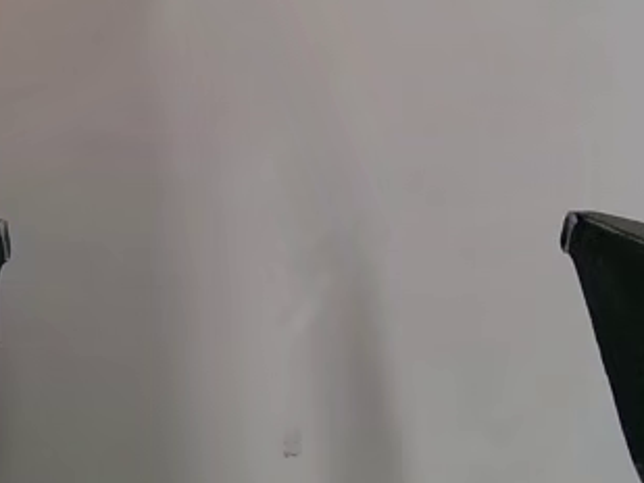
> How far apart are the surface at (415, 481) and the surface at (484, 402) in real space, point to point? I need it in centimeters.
2.3
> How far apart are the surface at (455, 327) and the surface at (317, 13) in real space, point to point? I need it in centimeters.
8.9
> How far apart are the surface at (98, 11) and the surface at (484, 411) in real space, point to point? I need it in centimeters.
13.7
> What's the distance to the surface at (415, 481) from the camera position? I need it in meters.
0.184
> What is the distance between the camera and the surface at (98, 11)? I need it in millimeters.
209
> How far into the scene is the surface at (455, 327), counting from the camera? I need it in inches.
7.6
